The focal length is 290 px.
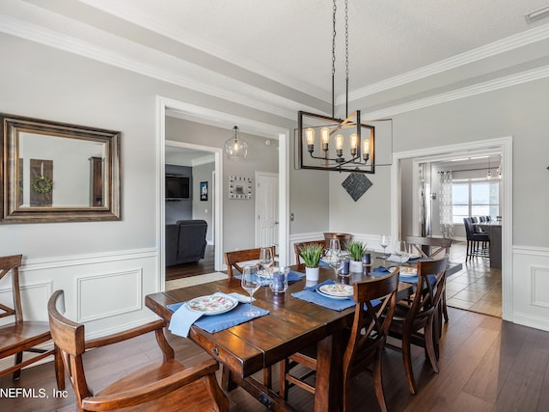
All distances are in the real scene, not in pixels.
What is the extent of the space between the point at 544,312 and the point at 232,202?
4693 millimetres

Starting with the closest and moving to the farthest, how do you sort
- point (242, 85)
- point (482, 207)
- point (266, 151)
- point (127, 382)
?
1. point (127, 382)
2. point (242, 85)
3. point (266, 151)
4. point (482, 207)

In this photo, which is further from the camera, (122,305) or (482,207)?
(482,207)

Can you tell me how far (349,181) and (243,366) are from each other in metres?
3.99

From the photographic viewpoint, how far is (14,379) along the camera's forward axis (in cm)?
210

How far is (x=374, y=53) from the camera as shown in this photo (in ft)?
10.5

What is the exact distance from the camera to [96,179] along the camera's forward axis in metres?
2.66

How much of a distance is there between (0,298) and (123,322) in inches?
38.7

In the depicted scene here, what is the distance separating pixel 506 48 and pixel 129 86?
3.80 metres

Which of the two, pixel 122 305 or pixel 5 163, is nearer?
pixel 5 163

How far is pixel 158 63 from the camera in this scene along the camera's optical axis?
290cm

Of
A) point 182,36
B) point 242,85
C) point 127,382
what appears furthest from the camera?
point 242,85

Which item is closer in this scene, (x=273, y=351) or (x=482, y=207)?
(x=273, y=351)

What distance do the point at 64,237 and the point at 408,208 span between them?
636cm

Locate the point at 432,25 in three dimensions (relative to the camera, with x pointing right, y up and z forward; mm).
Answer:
(1466, 1672, 2715)

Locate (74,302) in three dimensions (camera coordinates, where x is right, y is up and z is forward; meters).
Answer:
(-1.77, -0.85, 2.55)

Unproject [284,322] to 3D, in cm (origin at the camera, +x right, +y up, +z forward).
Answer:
(5, -55, 138)

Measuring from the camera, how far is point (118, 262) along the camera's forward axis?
2.79 meters

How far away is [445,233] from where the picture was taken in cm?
978

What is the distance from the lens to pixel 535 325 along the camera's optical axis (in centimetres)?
308

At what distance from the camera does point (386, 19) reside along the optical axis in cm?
262

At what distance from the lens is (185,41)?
285 centimetres

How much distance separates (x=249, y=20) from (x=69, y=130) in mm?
1864
